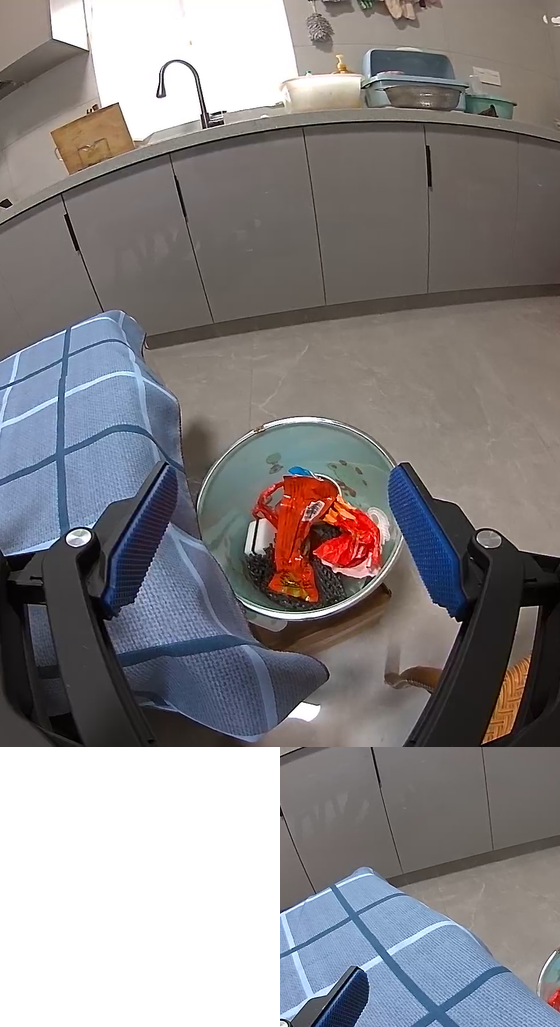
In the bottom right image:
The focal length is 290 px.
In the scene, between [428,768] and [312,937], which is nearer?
[312,937]

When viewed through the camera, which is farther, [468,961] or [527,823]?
[527,823]

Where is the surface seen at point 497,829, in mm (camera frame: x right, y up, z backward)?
(340, 256, -1237)

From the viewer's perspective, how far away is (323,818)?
3.661 ft

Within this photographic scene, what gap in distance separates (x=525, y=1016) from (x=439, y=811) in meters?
1.030

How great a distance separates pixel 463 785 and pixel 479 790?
0.075 m

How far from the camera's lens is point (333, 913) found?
43.6 cm

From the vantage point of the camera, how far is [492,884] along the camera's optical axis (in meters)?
1.217

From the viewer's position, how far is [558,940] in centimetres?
87.6

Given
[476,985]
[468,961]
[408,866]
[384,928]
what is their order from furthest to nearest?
[408,866] → [384,928] → [468,961] → [476,985]

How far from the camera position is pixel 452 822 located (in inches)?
47.03

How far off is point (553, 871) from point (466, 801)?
49.5 cm

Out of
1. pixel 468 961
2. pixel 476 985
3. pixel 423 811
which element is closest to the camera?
pixel 476 985

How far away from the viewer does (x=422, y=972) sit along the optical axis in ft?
0.995

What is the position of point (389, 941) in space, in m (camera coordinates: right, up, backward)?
(-0.040, -0.067, -0.355)

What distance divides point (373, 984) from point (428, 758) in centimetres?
94.7

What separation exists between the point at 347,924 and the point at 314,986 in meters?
0.112

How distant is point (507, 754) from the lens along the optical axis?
1.050 meters

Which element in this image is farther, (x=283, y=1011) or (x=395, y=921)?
(x=395, y=921)

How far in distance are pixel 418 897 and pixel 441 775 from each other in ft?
1.719

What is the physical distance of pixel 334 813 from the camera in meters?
1.112

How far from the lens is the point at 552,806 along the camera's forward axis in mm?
1196

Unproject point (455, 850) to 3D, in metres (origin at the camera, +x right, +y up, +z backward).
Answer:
(0.154, 0.162, -1.270)
